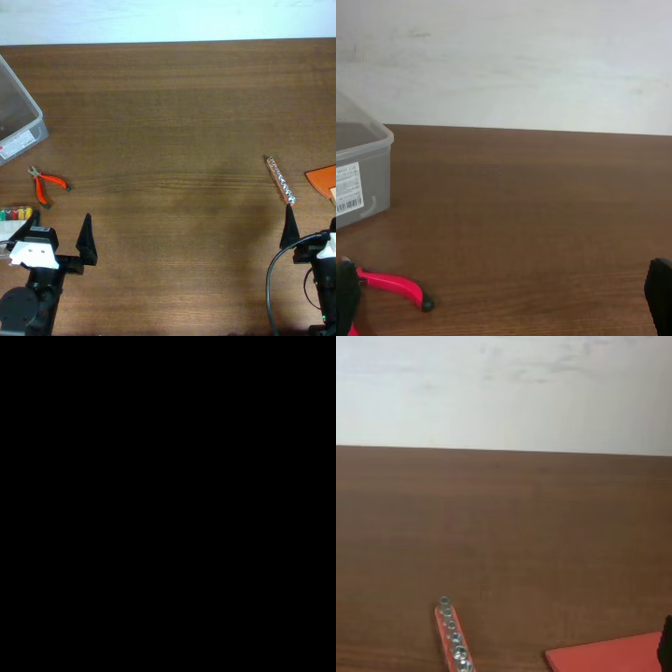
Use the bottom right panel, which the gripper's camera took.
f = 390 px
[request] How much distance separates the camera from the spot at pixel x=440, y=349 in metres? A rough figure will do.
[reply] About 0.54 metres
[request] The rail at x=457, y=652 vs the spot at pixel x=527, y=359: is the first one farther from the camera?
[reply] No
[request] Of the spot at pixel x=418, y=493 and the spot at pixel x=417, y=600, which one is farther from the camera?
[reply] The spot at pixel x=418, y=493
[request] From where this photo was taken, how far away is the spot at pixel x=360, y=406 in metres? A rough figure will do.
[reply] About 0.58 metres
[request] For this image, determine the depth of the spot at pixel x=664, y=437. (in metres) A rough figure will do.
[reply] About 0.63 metres
